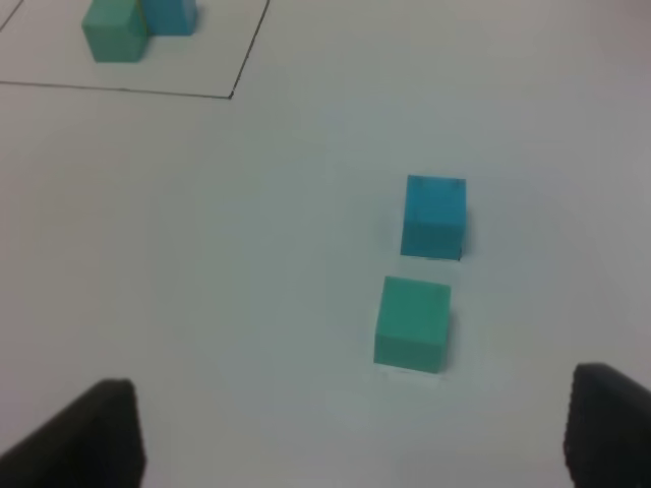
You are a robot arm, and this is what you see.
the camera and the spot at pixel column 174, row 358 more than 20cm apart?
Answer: Yes.
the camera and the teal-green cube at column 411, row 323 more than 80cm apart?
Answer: No.
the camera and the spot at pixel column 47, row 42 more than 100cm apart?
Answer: No.
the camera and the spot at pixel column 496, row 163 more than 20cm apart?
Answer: Yes.
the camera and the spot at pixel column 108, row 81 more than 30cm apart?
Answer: Yes.
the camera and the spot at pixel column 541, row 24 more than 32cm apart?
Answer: Yes.
